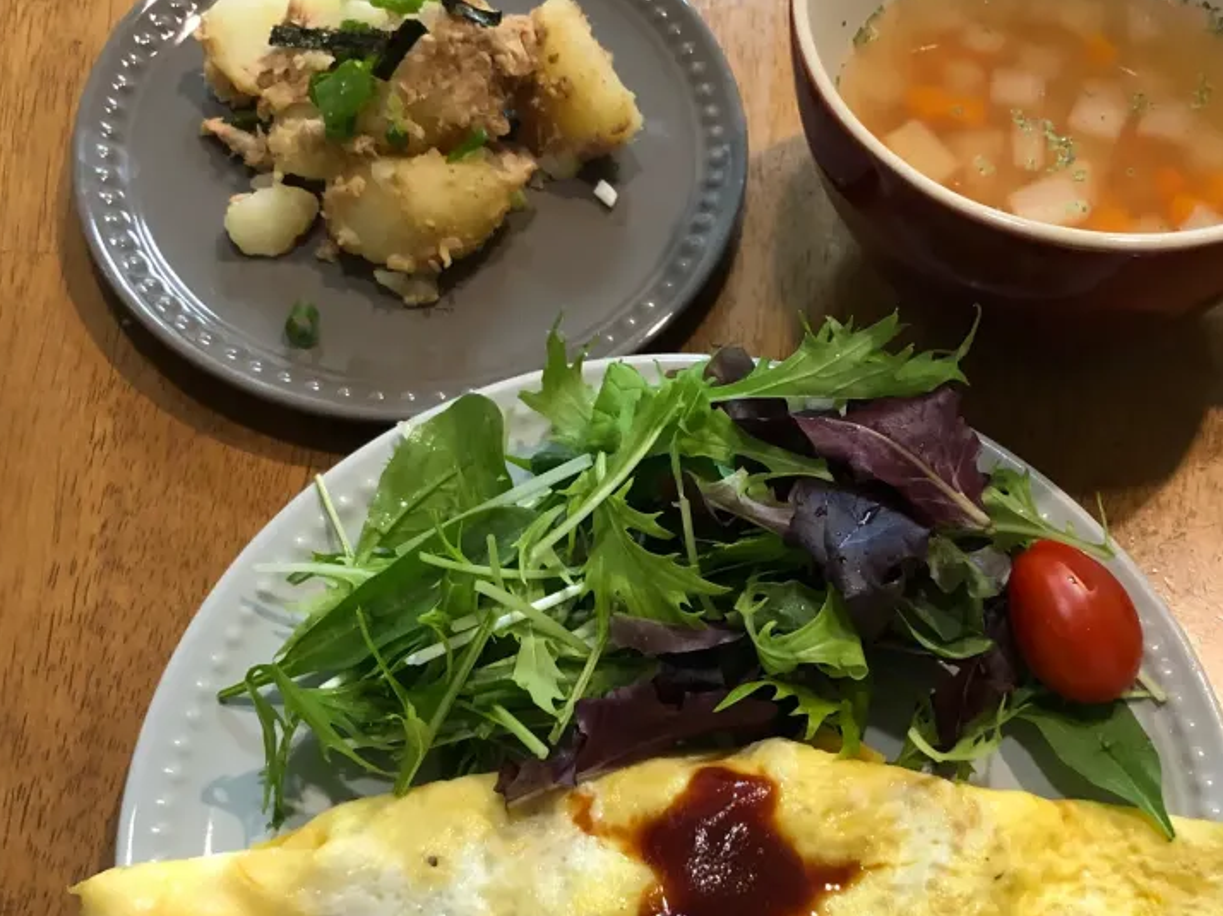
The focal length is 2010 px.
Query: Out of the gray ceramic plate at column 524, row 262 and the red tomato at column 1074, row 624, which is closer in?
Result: the red tomato
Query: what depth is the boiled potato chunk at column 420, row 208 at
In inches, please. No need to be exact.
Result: 17 in from the camera.
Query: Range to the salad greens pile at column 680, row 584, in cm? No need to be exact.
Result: I'd say 39 cm.
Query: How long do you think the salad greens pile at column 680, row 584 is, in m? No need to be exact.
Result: Probably 0.18 m.
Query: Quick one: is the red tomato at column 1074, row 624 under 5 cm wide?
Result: yes
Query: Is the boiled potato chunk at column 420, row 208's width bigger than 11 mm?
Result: yes
